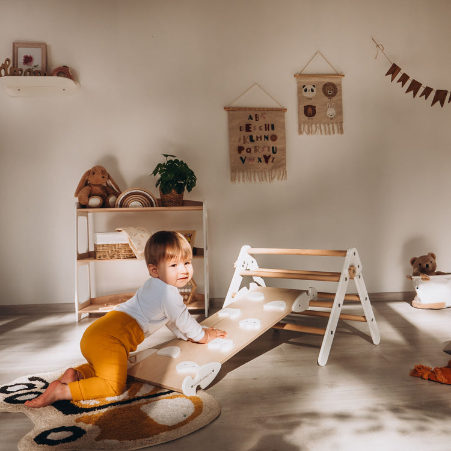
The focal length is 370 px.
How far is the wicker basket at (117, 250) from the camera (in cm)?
262.3
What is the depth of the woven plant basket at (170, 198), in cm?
268.4
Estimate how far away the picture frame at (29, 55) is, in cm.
282.0
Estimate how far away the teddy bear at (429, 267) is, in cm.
281.8
